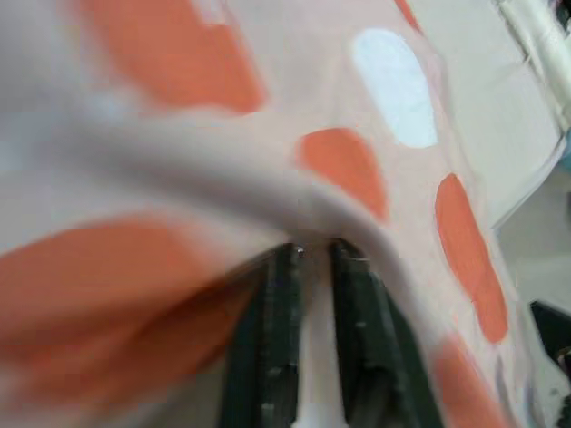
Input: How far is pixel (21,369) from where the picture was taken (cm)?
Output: 7.2
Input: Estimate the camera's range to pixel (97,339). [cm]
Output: 7.8
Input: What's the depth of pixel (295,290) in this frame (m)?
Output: 0.081
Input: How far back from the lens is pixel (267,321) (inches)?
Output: 2.9
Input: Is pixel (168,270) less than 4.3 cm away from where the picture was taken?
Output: nope
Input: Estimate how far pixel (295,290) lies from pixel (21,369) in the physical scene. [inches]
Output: 2.2
